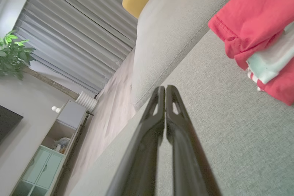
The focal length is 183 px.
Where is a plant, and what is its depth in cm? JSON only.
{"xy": [6, 54], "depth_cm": 282.7}
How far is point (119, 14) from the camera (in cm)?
352.4
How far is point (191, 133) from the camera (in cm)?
7.2
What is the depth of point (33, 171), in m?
1.883
